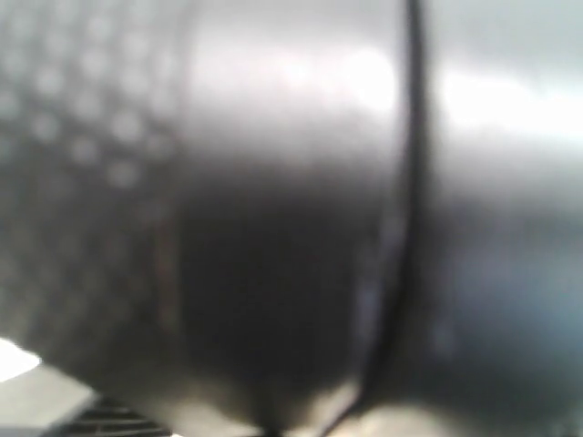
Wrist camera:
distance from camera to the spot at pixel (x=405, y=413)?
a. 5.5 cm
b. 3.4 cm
a.
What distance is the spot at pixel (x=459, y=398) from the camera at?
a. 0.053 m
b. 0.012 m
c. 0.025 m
a.
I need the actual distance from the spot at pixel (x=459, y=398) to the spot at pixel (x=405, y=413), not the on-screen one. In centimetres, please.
0.7 cm
